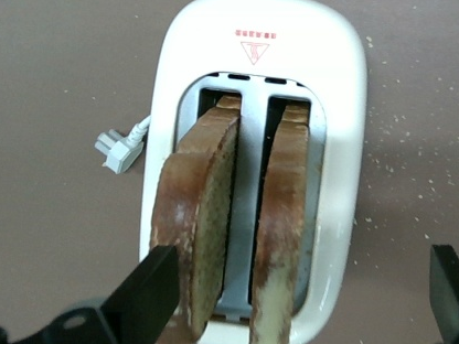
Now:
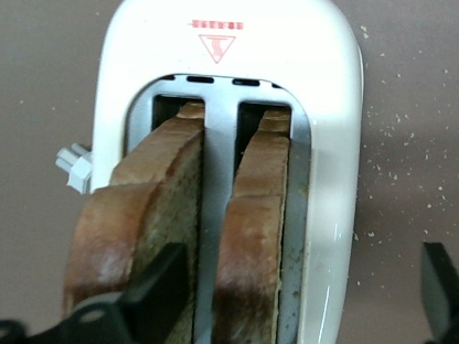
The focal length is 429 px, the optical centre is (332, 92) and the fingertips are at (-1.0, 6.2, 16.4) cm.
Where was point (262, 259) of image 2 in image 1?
[293, 208]
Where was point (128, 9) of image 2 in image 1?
[184, 18]
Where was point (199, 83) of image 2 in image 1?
[237, 80]
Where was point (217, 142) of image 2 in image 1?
[250, 128]
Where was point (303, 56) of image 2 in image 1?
[323, 62]
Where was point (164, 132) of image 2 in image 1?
[211, 118]
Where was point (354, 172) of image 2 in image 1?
[358, 162]
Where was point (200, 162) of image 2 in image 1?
[235, 143]
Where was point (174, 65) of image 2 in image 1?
[219, 65]
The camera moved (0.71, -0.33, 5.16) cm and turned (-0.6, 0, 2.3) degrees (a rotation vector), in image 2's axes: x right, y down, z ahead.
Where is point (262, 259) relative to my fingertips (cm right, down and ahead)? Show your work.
In image 1: (293, 208)
Lens distortion: small
With the camera's turn undone = (293, 208) rotated by (0.6, 0, -2.3) degrees = (298, 205)
Disparity in y = 205 - 259 = -54 px
Pixels from centre = 205 - 92 = 113 px
Depth = (focal length * move down - pixels from centre * move ahead) / disparity = (429 * (-0.33) - 113 * 5.16) / (-54) = (-141.57 - 583.08) / (-54) = -724.65 / (-54) = 13.4 cm
Right of the camera = (x - centre x) * depth / focal length = (262 - 332) * 13.4 / 429 = -2.2 cm
Down from the camera = (y - centre y) * depth / focal length = (259 - 92) * 13.4 / 429 = 5.2 cm
From the fingertips = (right, down, depth) - fingertips = (-2.2, 5.2, 13.4) - (-1.0, 6.2, 16.4) = (-1.2, -1.0, -3.0) cm
Is that point where the fingertips would close? maybe
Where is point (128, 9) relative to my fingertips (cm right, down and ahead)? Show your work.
In image 1: (184, 18)
Lens distortion: small
With the camera's turn undone = (184, 18) rotated by (0.6, 0, -2.3) degrees = (181, 19)
Disparity in x = 181 - 128 = 53 px
Pixels from centre = 181 - 332 = -151 px
Depth = (focal length * move right - pixels from centre * move ahead) / disparity = (429 * 0.71 - (-151) * 5.16) / 53 = (304.59 - (-779.16)) / 53 = 1083.75 / 53 = 20.4 cm
Right of the camera = (x - centre x) * depth / focal length = (128 - 332) * 20.4 / 429 = -9.7 cm
Down from the camera = (y - centre y) * depth / focal length = (9 - 92) * 20.4 / 429 = -3.9 cm
From the fingertips = (right, down, depth) - fingertips = (-9.7, -3.9, 20.4) - (-1.0, 6.2, 16.4) = (-8.7, -10.1, 4.0) cm
Is that point where the fingertips would close? no
